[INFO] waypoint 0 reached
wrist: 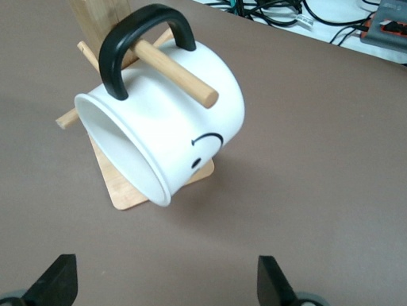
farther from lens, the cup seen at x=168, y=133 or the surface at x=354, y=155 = the surface at x=354, y=155
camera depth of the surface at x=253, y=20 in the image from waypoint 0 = 54.8 cm
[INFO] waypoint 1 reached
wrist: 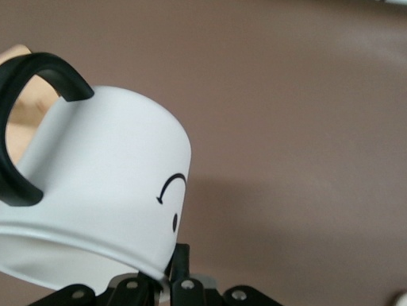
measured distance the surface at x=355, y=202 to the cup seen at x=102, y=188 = 44.5 cm
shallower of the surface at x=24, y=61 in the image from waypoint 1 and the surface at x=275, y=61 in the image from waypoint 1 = the surface at x=24, y=61 in the image from waypoint 1
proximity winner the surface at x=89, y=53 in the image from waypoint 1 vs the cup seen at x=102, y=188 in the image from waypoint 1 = the cup seen at x=102, y=188 in the image from waypoint 1
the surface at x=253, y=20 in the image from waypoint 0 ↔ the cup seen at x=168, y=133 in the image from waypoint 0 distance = 44.4 cm
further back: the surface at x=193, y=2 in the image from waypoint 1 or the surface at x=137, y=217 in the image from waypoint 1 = the surface at x=193, y=2 in the image from waypoint 1
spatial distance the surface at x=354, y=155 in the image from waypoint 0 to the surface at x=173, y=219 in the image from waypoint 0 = 30.0 cm
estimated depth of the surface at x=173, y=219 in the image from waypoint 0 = 45.3 cm
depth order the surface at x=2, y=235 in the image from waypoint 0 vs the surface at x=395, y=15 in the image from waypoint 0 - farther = the surface at x=395, y=15 in the image from waypoint 0
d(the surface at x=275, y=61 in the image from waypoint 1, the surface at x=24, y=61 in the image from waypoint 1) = 43.9 cm
